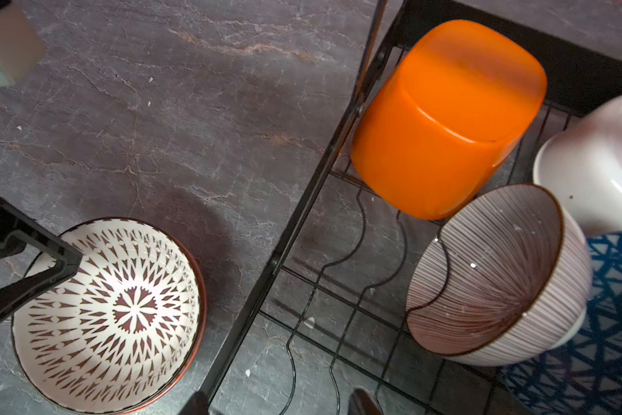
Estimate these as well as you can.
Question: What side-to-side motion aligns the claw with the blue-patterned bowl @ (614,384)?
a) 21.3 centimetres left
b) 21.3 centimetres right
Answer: b

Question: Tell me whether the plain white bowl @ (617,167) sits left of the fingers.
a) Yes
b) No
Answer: b

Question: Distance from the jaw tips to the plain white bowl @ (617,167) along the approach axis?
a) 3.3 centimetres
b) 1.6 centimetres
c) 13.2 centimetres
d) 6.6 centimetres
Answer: c

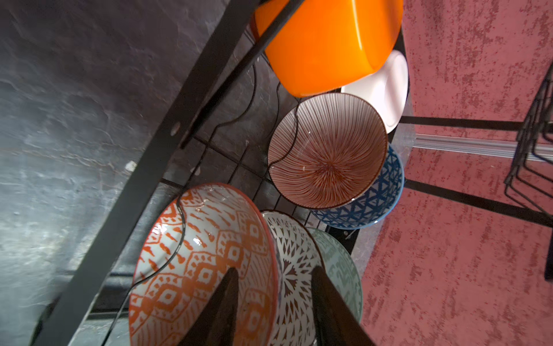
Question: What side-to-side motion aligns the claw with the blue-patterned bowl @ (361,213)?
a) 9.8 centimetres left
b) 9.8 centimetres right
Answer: b

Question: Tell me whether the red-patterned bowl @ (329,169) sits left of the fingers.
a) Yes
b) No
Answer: b

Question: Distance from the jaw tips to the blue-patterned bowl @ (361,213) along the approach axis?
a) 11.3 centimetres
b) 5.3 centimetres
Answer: a

